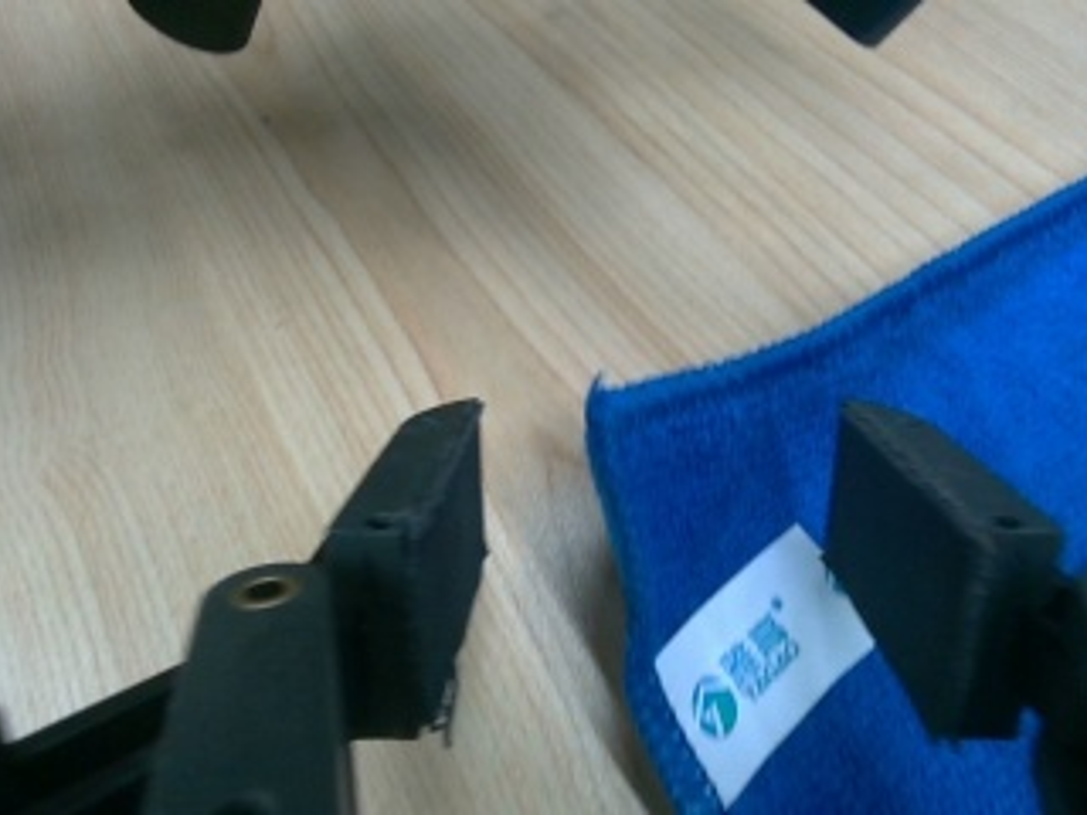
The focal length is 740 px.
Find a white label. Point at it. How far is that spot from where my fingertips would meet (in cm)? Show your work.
Where the fingertips would meet: at (654, 450), depth ≈ 11.2 cm
White label: at (759, 653), depth ≈ 10.8 cm
Forward = object depth - fingertip depth = 10.8 - 11.2 = -0.4 cm
Right of the fingertips ≈ 1.5 cm
Down from the fingertips ≈ 3.0 cm
Total distance = √(forward² + right² + down²) = √((-0.4)² + 1.5² + 3.0²) = 3.4 cm
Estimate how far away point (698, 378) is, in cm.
12.5
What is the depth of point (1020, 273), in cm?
14.9
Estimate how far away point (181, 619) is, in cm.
11.7
